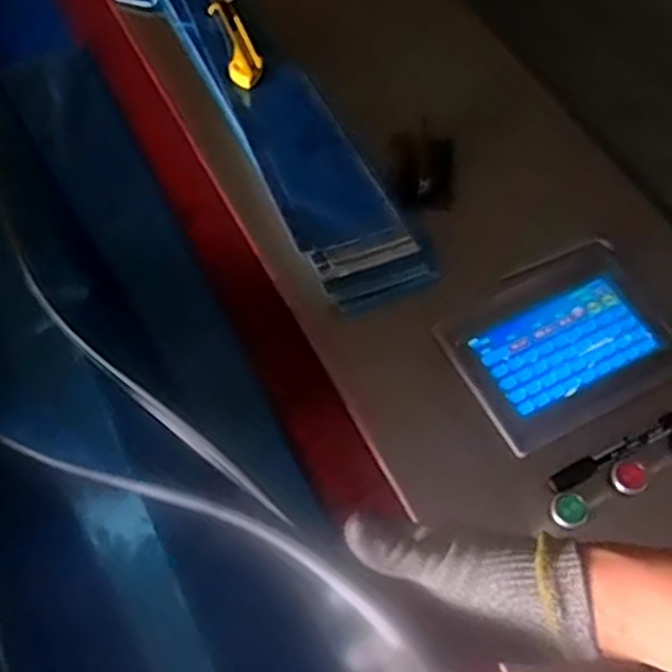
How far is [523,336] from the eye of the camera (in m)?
0.684

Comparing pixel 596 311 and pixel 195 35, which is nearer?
pixel 596 311

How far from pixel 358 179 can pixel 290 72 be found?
0.163 m

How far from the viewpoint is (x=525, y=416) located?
25.42 inches

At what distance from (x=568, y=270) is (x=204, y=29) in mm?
491

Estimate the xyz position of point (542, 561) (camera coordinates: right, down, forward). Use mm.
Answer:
(103, 113, 371)

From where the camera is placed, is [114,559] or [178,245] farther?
[178,245]

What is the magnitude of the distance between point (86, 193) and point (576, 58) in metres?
1.634

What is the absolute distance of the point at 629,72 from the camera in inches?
77.01

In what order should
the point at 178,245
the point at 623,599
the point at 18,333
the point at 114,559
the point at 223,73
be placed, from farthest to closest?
the point at 223,73 → the point at 178,245 → the point at 18,333 → the point at 114,559 → the point at 623,599

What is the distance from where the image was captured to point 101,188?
0.768m

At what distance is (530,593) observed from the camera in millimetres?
367

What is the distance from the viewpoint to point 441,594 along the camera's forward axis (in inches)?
14.63

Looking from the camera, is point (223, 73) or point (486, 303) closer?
point (486, 303)

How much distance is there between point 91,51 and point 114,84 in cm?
6.5

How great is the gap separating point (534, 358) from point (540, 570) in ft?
1.070

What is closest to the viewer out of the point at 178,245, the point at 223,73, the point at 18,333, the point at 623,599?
the point at 623,599

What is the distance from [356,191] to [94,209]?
271mm

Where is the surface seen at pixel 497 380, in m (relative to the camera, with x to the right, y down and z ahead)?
(0.143, 0.039, 0.657)

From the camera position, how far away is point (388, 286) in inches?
27.05

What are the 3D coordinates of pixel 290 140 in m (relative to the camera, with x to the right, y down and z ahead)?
(-0.048, -0.203, 0.770)

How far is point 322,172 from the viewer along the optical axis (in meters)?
0.744

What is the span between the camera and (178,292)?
698 millimetres
